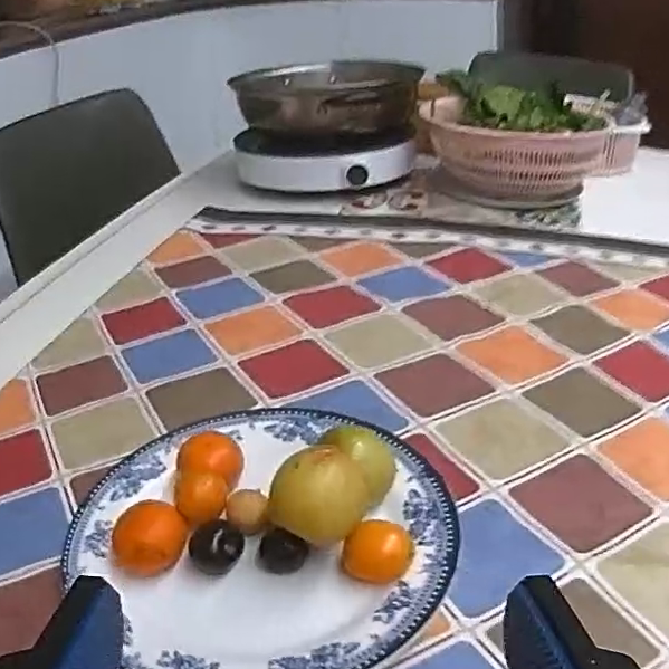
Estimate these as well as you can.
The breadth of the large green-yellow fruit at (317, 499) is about 47 mm.
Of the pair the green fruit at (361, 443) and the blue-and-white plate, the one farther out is the green fruit.
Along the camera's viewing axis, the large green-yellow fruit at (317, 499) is 330 mm out.
